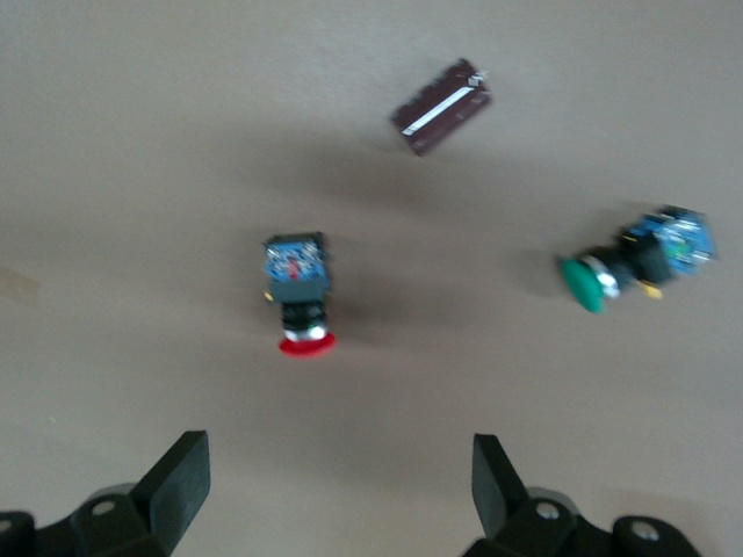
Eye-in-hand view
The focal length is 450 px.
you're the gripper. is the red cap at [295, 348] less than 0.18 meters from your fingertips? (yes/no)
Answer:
Yes.
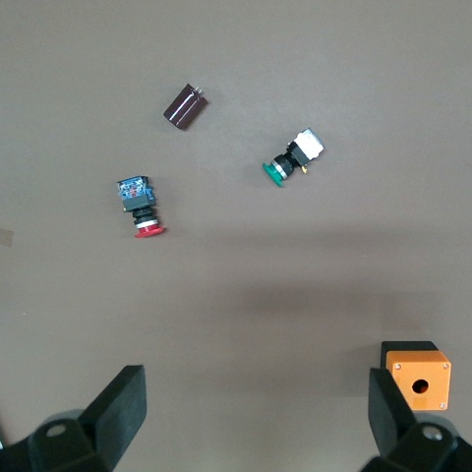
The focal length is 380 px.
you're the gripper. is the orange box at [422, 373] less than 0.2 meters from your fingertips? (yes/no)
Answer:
No.
